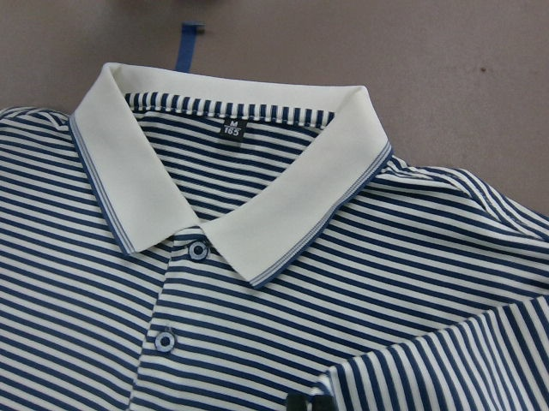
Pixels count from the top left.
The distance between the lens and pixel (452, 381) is 18.5 centimeters.
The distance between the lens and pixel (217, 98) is 24.0 centimeters.
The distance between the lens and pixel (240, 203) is 23.0 centimeters.
